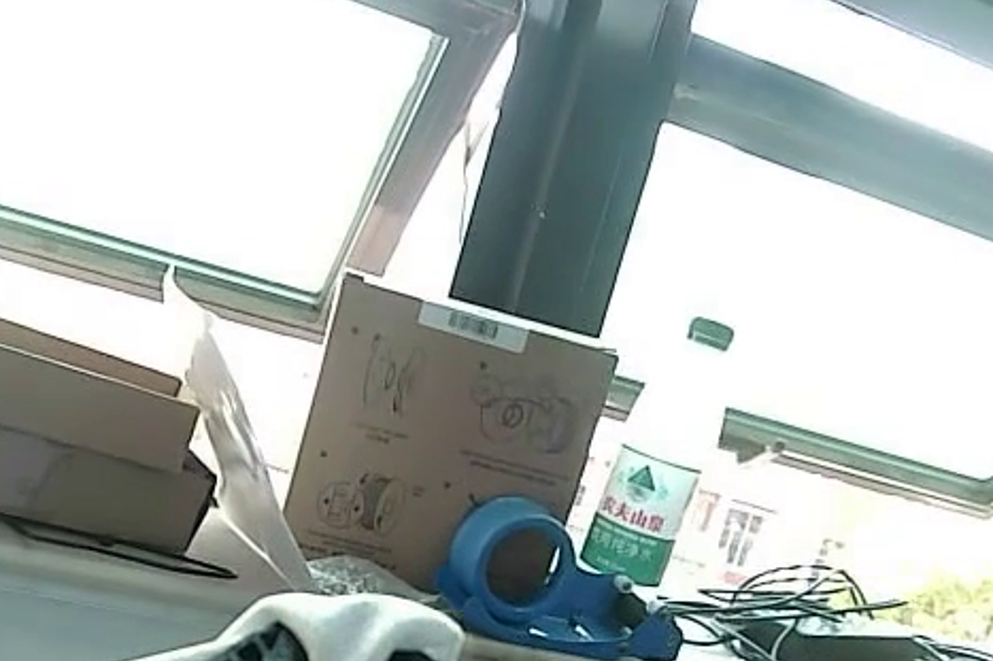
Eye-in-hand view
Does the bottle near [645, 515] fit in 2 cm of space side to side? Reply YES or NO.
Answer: NO
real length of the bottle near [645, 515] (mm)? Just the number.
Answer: 178
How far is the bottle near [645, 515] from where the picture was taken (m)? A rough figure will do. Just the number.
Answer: 0.64
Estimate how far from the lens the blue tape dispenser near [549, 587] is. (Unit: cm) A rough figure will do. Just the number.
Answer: 61
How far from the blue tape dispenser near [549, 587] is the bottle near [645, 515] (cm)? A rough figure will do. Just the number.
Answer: 9
